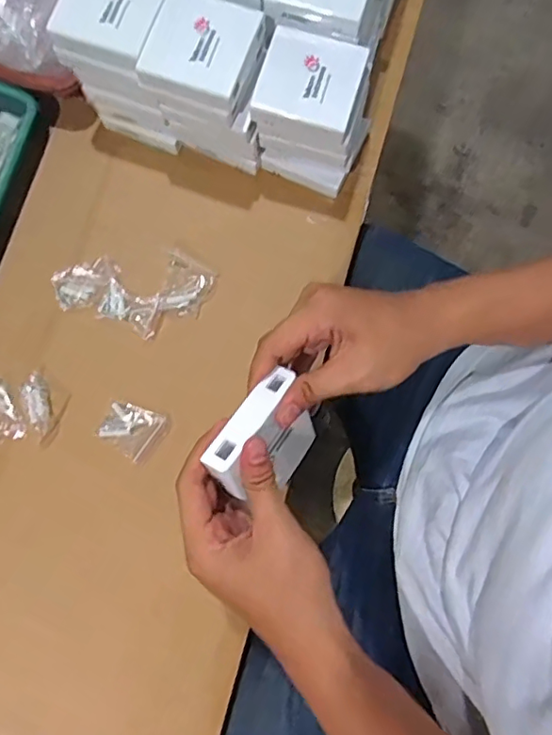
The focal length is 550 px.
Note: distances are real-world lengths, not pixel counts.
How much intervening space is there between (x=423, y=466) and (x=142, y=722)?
33.8 centimetres

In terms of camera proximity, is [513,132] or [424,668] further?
[513,132]

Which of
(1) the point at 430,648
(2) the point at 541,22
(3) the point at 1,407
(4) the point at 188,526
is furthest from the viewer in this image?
(2) the point at 541,22

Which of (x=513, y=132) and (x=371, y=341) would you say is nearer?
(x=371, y=341)

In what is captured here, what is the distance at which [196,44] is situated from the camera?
1.473ft

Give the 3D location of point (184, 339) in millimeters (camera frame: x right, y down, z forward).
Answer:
(-90, -28, 536)

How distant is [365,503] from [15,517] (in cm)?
33.1

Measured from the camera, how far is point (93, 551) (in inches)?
20.94

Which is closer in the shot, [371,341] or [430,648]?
[371,341]

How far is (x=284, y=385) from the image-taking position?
378mm

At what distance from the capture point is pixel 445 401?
459mm

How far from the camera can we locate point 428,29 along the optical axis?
138.2 cm

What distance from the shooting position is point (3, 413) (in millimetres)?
526

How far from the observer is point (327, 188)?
554mm

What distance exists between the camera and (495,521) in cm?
36.0

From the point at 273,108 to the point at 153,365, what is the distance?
0.852 ft

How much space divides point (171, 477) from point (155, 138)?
1.136ft

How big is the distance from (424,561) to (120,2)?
1.709ft

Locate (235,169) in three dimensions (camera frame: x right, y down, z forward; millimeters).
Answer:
(-43, -207, 565)

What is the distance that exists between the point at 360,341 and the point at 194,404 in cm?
22.2

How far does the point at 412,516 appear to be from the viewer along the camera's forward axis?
1.429 ft

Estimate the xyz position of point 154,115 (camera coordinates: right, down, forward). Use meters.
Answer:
(-0.116, -0.242, 0.516)

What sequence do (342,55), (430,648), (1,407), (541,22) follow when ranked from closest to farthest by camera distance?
(430,648)
(342,55)
(1,407)
(541,22)
